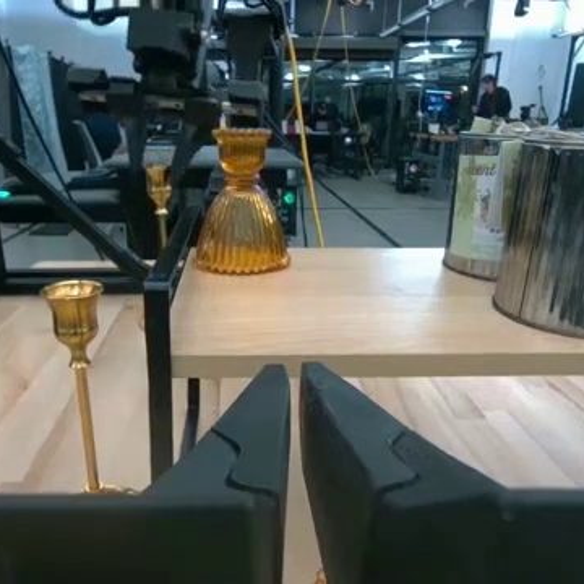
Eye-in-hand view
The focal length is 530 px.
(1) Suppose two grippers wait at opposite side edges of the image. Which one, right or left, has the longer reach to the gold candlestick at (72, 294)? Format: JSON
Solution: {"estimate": "right"}
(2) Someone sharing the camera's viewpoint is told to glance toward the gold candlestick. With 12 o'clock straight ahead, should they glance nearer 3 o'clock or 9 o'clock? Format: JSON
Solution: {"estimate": "9 o'clock"}
